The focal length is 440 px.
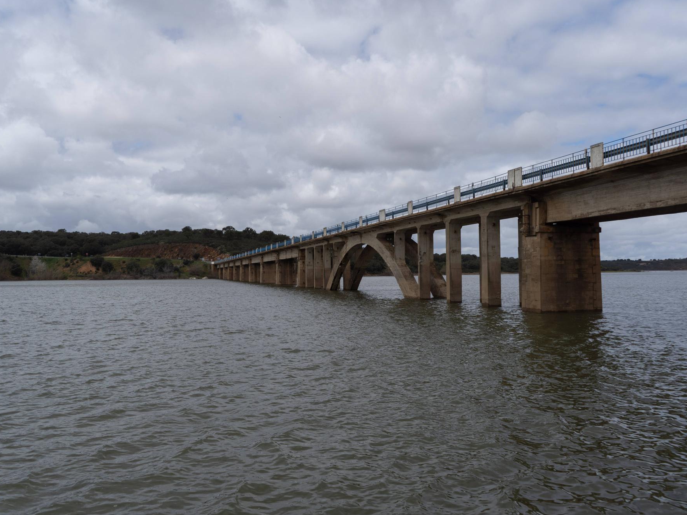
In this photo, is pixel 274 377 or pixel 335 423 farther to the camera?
pixel 274 377

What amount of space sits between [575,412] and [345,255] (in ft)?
157

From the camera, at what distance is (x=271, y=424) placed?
8570 millimetres

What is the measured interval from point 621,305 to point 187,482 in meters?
39.0

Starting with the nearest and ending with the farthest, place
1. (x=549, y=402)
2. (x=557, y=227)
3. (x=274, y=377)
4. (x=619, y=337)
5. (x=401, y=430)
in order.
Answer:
(x=401, y=430) < (x=549, y=402) < (x=274, y=377) < (x=619, y=337) < (x=557, y=227)

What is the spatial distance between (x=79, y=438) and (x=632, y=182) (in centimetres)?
2467

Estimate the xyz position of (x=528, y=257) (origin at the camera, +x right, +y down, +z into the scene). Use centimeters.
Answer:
(1163, 2, 2785)

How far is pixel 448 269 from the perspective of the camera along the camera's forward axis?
36.5 m

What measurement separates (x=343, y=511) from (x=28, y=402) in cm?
890

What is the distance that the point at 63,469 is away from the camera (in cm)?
673

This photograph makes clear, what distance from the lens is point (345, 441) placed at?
766 cm

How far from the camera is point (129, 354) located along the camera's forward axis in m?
16.1

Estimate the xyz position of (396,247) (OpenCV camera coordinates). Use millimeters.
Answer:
(5296, -984, 44507)

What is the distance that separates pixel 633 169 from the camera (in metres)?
20.9

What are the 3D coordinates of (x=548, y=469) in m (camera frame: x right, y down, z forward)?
(3.03, 3.14, 6.54)

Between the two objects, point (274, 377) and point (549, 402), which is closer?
point (549, 402)

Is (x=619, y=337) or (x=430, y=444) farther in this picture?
(x=619, y=337)

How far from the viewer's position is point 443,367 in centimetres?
1335

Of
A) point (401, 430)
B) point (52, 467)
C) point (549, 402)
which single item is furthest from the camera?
point (549, 402)

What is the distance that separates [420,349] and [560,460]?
9.56 metres

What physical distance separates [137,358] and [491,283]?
25069 mm

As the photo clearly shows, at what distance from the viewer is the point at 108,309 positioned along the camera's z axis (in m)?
35.5

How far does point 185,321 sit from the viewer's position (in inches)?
1060
